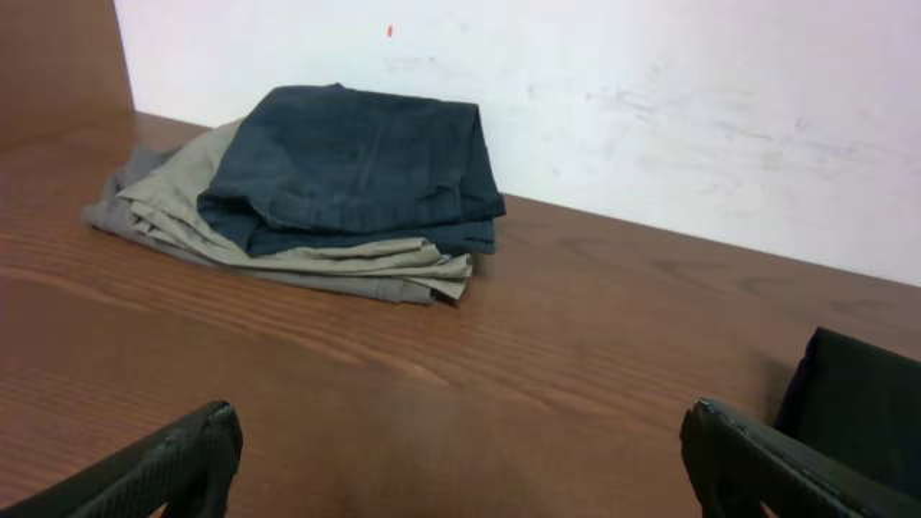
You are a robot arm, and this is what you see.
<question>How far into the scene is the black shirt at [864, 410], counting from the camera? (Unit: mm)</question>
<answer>298</answer>
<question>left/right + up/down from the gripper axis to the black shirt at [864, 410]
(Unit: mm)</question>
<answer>259 to the right; 147 down</answer>
